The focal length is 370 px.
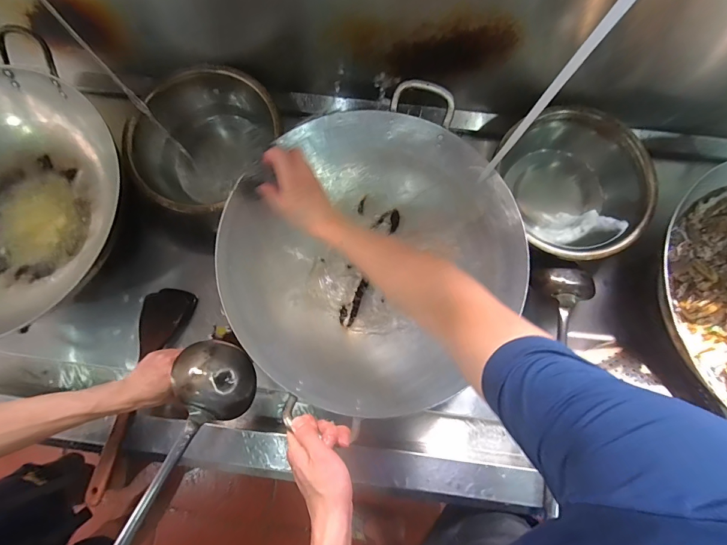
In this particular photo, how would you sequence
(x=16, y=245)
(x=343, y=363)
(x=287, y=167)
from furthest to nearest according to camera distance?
(x=16, y=245) → (x=343, y=363) → (x=287, y=167)

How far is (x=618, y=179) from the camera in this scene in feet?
2.29

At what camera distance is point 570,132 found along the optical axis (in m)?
0.71

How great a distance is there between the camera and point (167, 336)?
2.315ft

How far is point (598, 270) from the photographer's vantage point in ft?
2.44

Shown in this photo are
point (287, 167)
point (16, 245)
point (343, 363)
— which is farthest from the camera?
point (16, 245)

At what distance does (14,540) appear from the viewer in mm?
622

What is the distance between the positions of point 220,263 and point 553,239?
64.0 centimetres

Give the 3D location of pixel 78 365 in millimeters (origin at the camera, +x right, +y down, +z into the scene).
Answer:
(-588, 191, 759)

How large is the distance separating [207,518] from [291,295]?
3.967ft

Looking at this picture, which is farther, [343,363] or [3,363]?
[3,363]

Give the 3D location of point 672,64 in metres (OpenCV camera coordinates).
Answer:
(0.864, -0.583, 1.029)

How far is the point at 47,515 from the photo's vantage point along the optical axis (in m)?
0.71

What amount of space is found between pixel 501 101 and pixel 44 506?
121.5cm

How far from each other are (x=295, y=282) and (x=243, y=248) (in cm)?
11.2

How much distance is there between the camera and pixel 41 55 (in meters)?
0.66

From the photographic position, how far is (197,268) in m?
0.77

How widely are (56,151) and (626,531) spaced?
1.00 meters

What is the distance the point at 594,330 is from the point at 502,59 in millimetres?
537

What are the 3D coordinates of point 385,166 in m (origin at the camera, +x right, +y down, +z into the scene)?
(0.042, -0.203, 0.706)

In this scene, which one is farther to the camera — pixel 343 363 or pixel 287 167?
pixel 343 363

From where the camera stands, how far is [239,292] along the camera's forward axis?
58.1 cm
